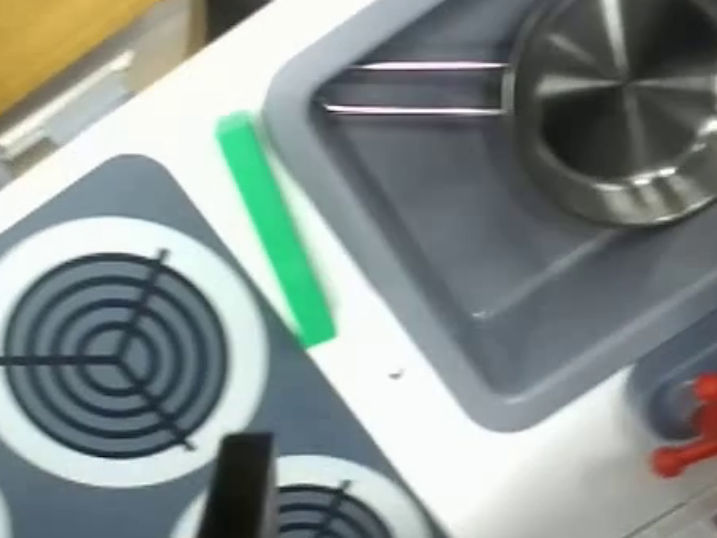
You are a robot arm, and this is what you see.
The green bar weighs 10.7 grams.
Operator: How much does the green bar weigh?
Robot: The green bar weighs 10.7 grams.
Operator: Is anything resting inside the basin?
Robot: Yes, something is.
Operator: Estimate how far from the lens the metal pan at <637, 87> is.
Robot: ~50.9 centimeters
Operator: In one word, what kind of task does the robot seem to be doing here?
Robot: Tidying
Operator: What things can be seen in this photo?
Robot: Toy stove, sink, metal pan, green stick, red tap handle
